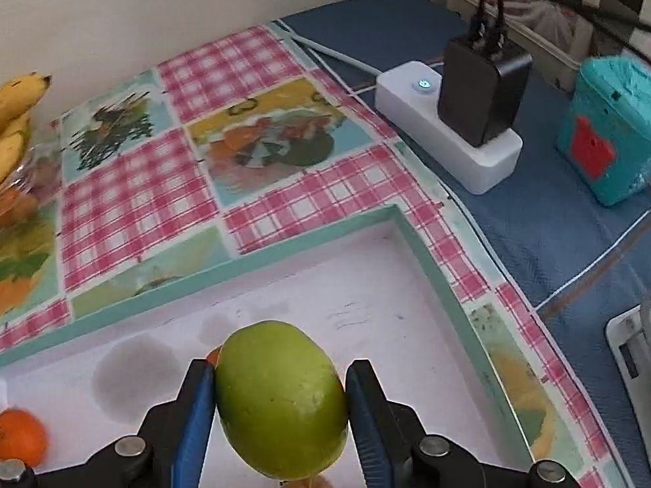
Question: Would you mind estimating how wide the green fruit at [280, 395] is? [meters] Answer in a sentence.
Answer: The green fruit at [280, 395] is roughly 0.037 m across.

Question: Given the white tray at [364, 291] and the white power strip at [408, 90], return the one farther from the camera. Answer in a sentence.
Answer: In terms of distance to the camera, between the white tray at [364, 291] and the white power strip at [408, 90] the larger belongs to the white power strip.

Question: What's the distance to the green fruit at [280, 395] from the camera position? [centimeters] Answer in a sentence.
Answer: The green fruit at [280, 395] lies at roughly 10.6 cm from the camera.

